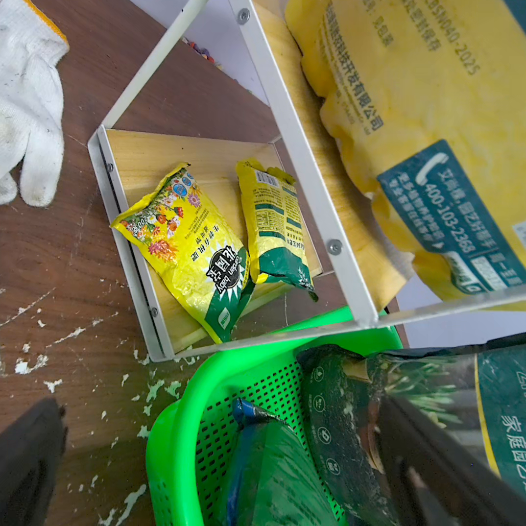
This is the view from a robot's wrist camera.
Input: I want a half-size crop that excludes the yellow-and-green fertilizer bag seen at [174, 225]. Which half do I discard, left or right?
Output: left
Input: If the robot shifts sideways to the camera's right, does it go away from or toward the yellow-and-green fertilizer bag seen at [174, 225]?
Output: away from
